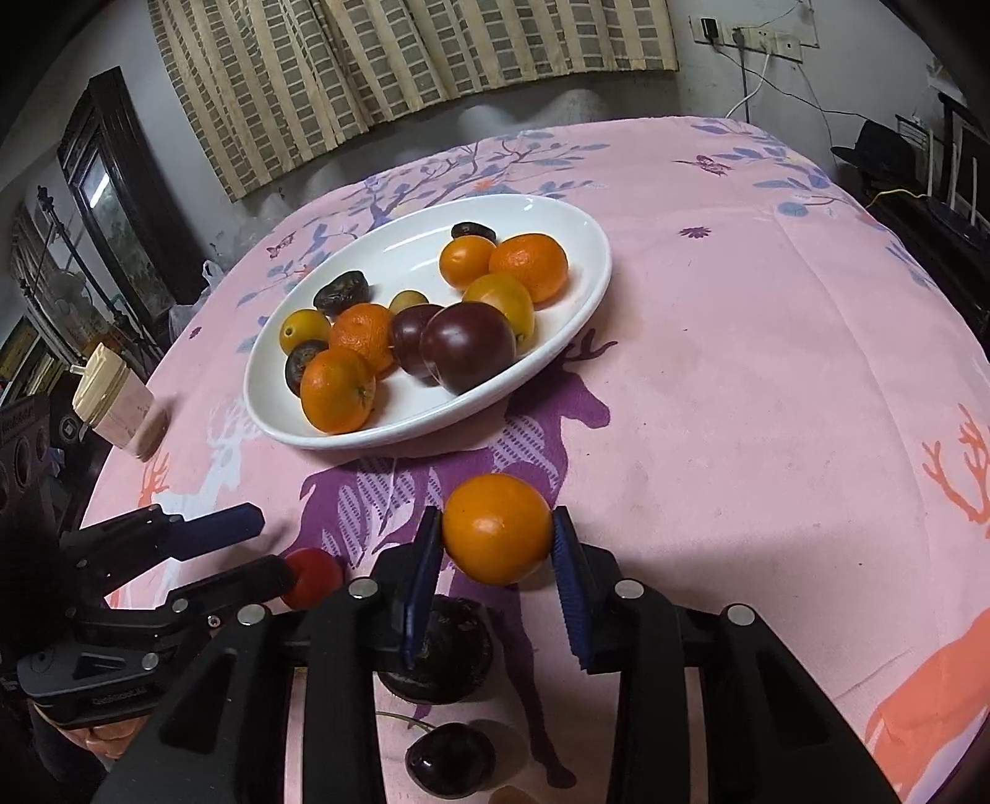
1. 1.4 centimetres of clearance, enough for the orange fruit?
no
2. I need the actual distance from the red cherry tomato at (313, 577) to the orange fruit at (497, 529), not the on-screen one.
roughly 8.8 centimetres
